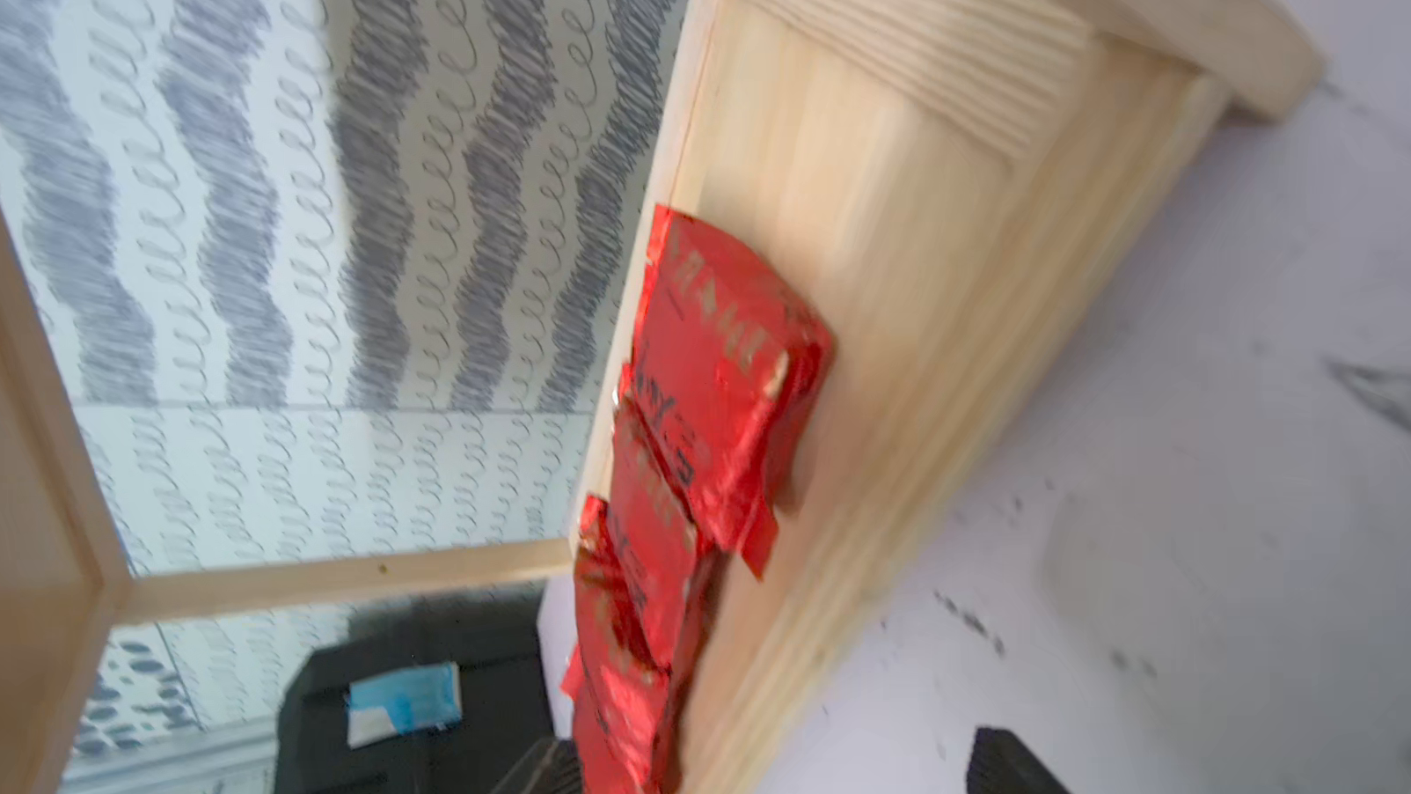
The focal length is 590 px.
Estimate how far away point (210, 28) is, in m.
0.235
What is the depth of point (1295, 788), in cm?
8.5
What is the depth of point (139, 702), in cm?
47.8
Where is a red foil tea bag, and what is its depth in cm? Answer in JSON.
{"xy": [733, 346], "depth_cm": 13.6}
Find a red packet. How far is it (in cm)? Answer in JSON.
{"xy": [662, 547], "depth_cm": 17.2}
